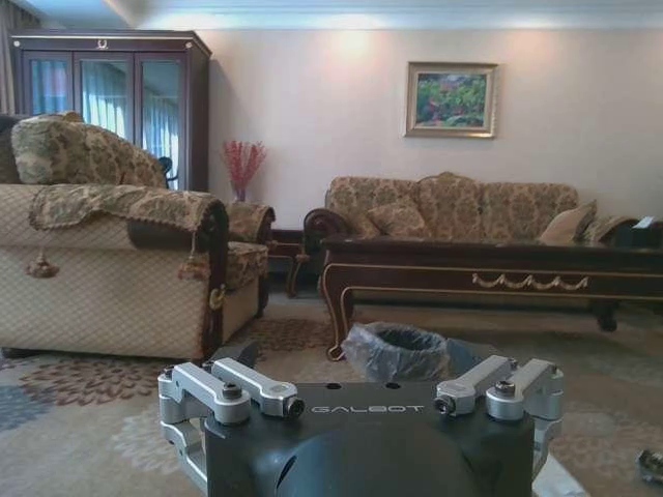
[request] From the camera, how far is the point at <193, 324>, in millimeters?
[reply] 1550
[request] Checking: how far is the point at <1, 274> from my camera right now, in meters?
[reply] 1.560
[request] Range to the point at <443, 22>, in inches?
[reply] 145.4
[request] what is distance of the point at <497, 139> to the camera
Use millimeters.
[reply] 3748
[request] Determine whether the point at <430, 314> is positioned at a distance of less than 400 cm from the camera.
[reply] Yes
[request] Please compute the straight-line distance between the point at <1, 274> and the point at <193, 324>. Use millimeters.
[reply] 770
